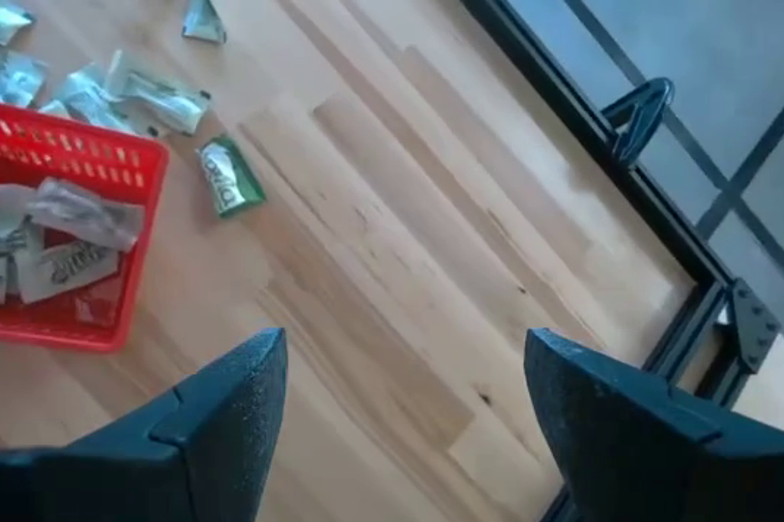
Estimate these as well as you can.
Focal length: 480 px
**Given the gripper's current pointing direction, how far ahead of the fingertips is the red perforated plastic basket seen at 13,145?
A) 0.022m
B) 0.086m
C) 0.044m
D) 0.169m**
D

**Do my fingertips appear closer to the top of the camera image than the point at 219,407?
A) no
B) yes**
B

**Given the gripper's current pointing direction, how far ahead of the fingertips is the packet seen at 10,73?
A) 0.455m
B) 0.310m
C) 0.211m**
C

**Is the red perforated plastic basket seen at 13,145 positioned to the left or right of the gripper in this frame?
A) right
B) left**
B

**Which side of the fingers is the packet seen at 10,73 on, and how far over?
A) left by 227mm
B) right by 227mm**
A

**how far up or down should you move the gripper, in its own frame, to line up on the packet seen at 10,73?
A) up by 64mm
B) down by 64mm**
A

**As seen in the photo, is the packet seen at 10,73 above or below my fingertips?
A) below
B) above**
B

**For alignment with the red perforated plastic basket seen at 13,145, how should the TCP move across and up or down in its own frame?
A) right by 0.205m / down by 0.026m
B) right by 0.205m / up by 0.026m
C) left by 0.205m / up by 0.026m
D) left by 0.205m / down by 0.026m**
C

